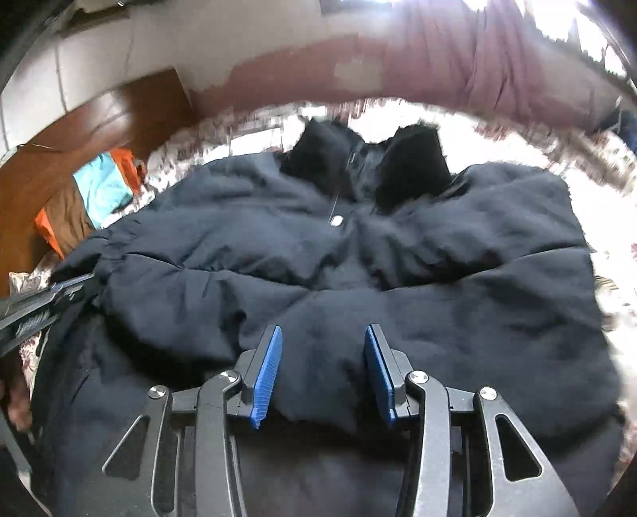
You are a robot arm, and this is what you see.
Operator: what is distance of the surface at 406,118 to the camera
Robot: It's roughly 58.1 centimetres from the lens.
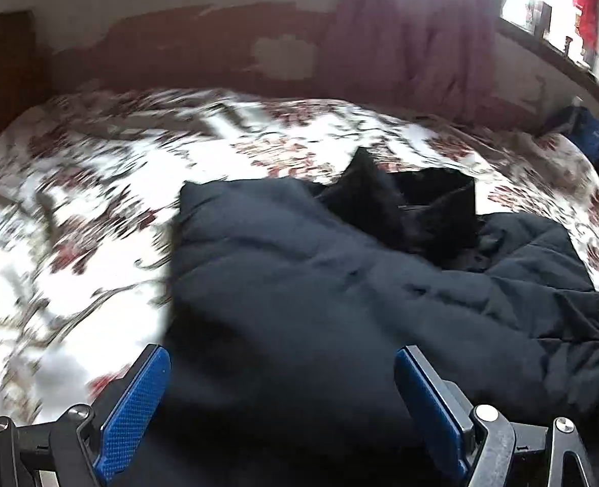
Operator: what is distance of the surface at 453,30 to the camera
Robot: It's roughly 79.5 centimetres from the lens.
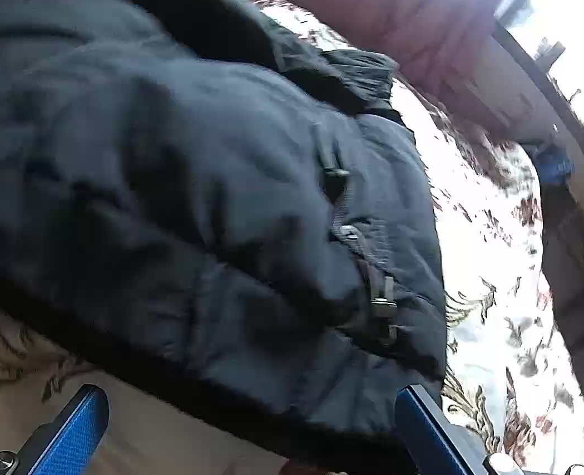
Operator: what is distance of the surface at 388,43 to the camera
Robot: It's roughly 112.2 centimetres from the lens.
